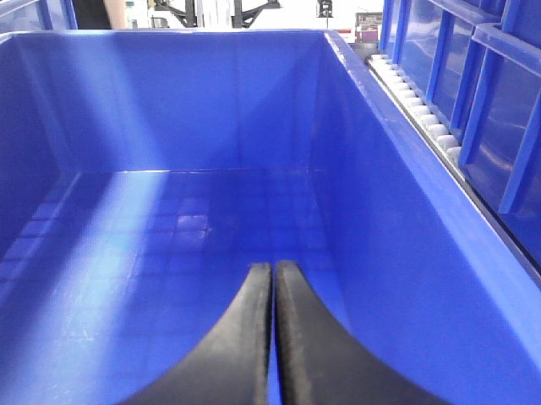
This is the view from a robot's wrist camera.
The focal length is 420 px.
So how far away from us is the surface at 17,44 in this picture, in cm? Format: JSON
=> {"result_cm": 44.2}
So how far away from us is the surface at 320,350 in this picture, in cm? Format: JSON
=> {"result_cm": 7.4}
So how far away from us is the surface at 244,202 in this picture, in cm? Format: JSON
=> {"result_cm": 47.7}
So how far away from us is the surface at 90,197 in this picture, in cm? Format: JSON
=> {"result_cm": 48.7}
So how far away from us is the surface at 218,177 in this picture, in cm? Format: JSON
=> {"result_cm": 52.2}
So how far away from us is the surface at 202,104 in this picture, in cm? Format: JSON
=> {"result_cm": 48.8}
